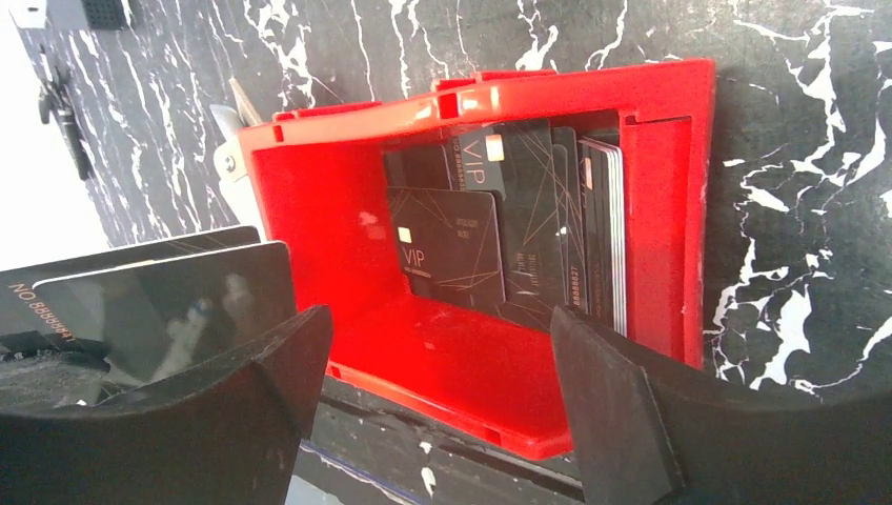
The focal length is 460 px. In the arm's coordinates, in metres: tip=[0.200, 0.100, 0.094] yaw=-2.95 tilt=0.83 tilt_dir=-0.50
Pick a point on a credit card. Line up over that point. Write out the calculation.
Credit card: pixel (32, 328)
Spot straight below the gripper: (541, 255)
Error right in the image ≈ -0.054 m
Error up in the image ≈ 0.018 m, after correcting for the viewing angle (in raw pixels, the point is below the landing spot)
Image right, in the arm's axes = (cos(yaw), sin(yaw)) = (cos(-2.95), sin(-2.95)) = (-0.982, -0.190)
Image up, in the arm's axes = (-sin(yaw), cos(yaw)) = (0.190, -0.982)
Move = error right · image right + error up · image up = -0.054 · (-0.982, -0.190) + 0.018 · (0.190, -0.982) = (0.056, -0.007) m
New position = tip + move = (0.200, 0.100) + (0.056, -0.007) = (0.256, 0.093) m
Length of the move = √(0.056² + (-0.007)²) = 0.056 m
Lined up to begin with (within 0.02 m)? 0.056 ≥ 0.02, so no
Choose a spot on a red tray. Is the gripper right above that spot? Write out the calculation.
Red tray: pixel (447, 360)
Spot straight below the gripper: (541, 255)
Error right in the image ≈ -0.024 m
Error up in the image ≈ -0.044 m
Image right, in the arm's axes = (cos(yaw), sin(yaw)) = (cos(-2.95), sin(-2.95)) = (-0.982, -0.190)
Image up, in the arm's axes = (-sin(yaw), cos(yaw)) = (0.190, -0.982)
Move = error right · image right + error up · image up = -0.024 · (-0.982, -0.190) + (-0.044) · (0.190, -0.982) = (0.015, 0.048) m
New position = tip + move = (0.200, 0.100) + (0.015, 0.048) = (0.215, 0.148) m
Length of the move = √(0.015² + 0.048²) = 0.050 m
Lined up (within 0.02 m)? 0.050 ≥ 0.02, so no
